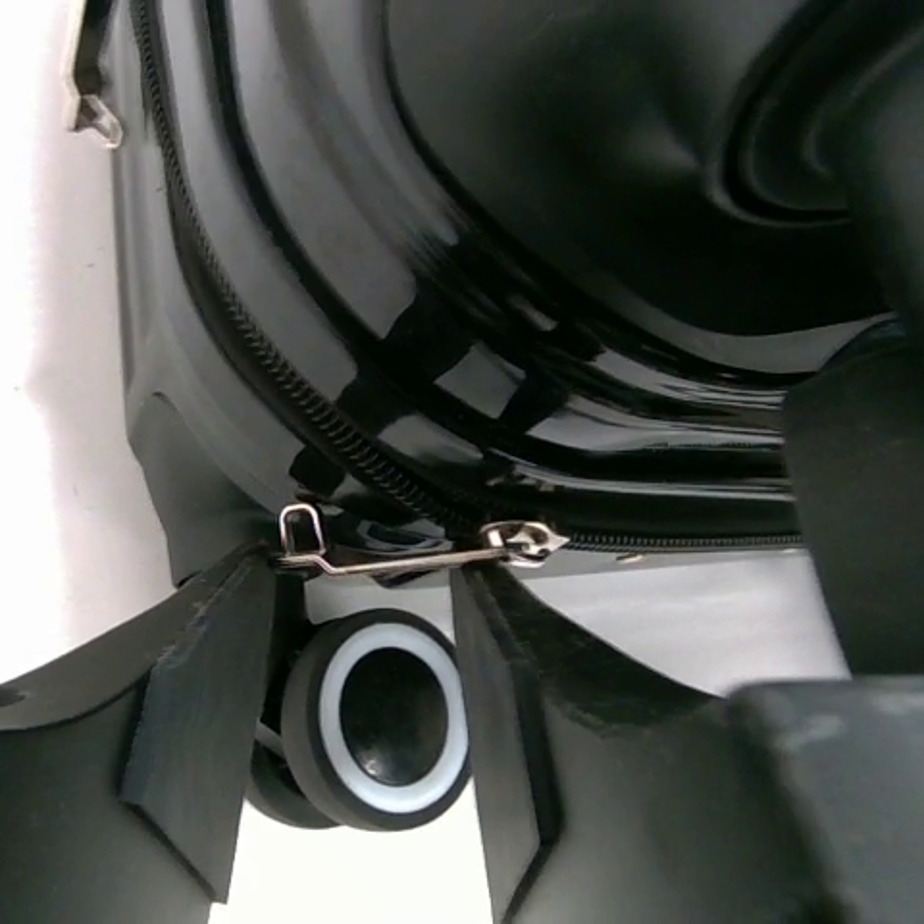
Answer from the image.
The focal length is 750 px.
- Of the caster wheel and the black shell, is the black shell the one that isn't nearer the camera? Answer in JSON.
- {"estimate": "no"}
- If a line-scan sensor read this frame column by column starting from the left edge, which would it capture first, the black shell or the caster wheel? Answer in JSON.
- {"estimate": "the caster wheel"}
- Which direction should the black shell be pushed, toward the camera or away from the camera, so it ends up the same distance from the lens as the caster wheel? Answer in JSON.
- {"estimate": "away from the camera"}
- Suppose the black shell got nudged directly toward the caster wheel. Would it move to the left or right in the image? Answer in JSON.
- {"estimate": "left"}
